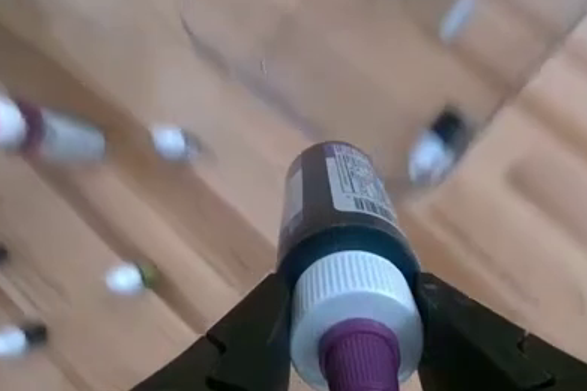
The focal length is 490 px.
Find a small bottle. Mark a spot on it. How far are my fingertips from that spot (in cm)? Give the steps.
Where the fingertips would meet: pixel (351, 292), depth ≈ 10.9 cm
Small bottle: pixel (9, 125), depth ≈ 28.2 cm
Ahead = object depth − fingertip depth = 28.2 − 10.9 = 17.3 cm
Right of the fingertips ≈ -18.3 cm
Down from the fingertips ≈ -6.8 cm
Distance = √(ahead² + right² + down²) = √(17.3² + (-18.3)² + (-6.8)²) = 26.1 cm
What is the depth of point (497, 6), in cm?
32.5
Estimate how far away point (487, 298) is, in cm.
31.9
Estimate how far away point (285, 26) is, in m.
0.350
